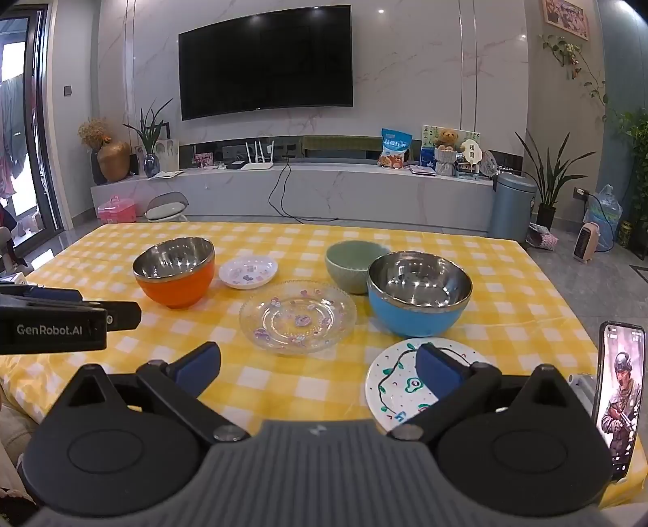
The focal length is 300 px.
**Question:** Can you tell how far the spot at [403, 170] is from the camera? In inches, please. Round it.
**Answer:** about 68 in

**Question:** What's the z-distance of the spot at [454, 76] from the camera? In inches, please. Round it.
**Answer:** about 57 in

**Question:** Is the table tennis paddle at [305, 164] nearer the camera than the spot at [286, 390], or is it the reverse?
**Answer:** not in frame

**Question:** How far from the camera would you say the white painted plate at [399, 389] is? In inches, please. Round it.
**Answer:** about 11 in

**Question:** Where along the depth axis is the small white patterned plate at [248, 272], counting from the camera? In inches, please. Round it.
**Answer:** about 20 in

